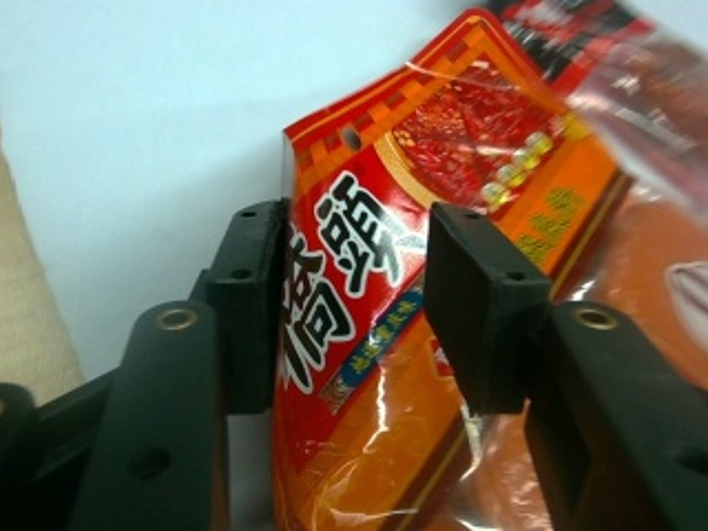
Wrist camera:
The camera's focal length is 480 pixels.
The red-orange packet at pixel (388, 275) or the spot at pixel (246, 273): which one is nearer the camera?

It looks like the spot at pixel (246, 273) is nearer.

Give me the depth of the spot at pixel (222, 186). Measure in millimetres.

Depth: 136 millimetres.

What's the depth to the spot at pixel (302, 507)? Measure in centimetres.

I'd say 9.6 centimetres.

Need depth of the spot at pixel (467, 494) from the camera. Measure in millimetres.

Close to 100 millimetres.

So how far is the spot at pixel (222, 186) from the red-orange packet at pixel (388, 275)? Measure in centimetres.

Looks like 5.4 centimetres.

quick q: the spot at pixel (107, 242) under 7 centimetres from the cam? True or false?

False

